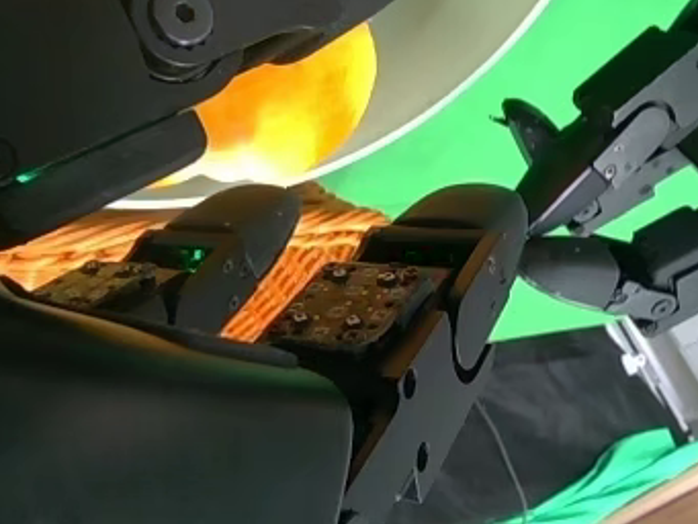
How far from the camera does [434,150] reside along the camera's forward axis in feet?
1.505

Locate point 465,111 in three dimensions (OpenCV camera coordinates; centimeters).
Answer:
(6.5, -8.4, 43.8)

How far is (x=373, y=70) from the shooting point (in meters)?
0.230

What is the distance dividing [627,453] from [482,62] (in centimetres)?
107.6

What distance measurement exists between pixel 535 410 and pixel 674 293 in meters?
0.960

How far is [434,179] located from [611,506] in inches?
34.57

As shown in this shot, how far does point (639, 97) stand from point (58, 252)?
194mm

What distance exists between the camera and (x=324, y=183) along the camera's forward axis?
0.444m

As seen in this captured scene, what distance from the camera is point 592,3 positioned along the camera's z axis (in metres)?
0.399

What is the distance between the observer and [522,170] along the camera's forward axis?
0.508m

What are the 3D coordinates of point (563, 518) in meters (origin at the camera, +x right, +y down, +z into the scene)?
(0.305, 0.363, 1.145)

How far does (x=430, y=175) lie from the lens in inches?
18.90

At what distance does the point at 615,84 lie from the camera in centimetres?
24.3

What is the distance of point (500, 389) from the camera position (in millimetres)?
1175

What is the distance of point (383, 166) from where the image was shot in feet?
1.489

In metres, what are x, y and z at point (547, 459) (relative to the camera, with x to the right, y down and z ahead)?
(0.282, 0.279, 1.143)
